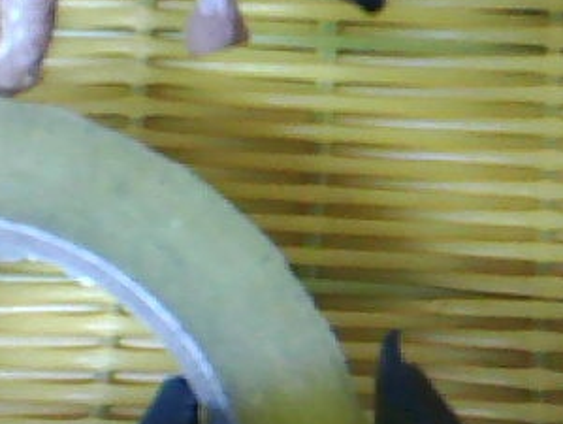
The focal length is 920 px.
Estimate the camera's range to the spot at 151,268.
(A) 10.1 centimetres
(B) 21.3 centimetres
Answer: (A)
How far from the camera would you say the spot at 262,161 is?
(A) 7.4 centimetres
(B) 16.1 centimetres
Answer: (B)
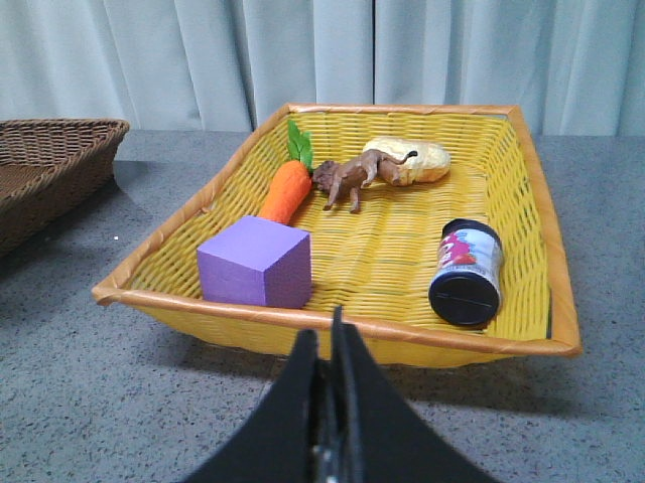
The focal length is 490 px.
Estimate the camera's range to the spot at 105,325.
(A) 39.7 centimetres
(B) 70.1 centimetres
Answer: (A)
How far from the camera would you say the spot at 88,346 is?
(A) 81.1 centimetres
(B) 17.5 centimetres
(C) 37.7 centimetres
(D) 174.4 centimetres
Answer: (C)
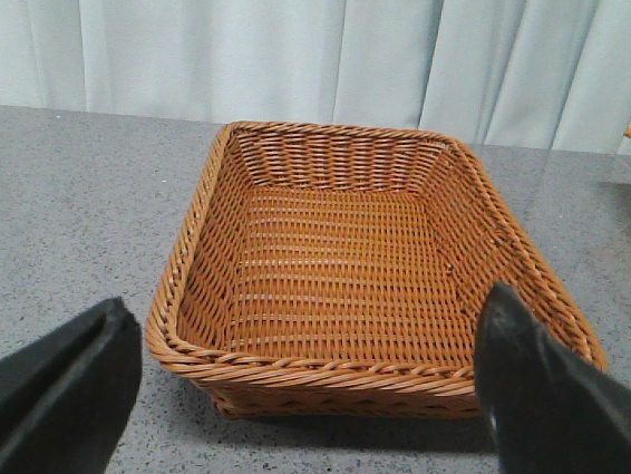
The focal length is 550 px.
Estimate the camera's range to the spot at 185,108.
(A) 69.9 centimetres
(B) 131.4 centimetres
(C) 37.2 centimetres
(D) 19.8 centimetres
Answer: (A)
How far from the camera would you say the spot at 7,87 is?
(A) 67.9 centimetres
(B) 15.7 centimetres
(C) 32.7 centimetres
Answer: (A)
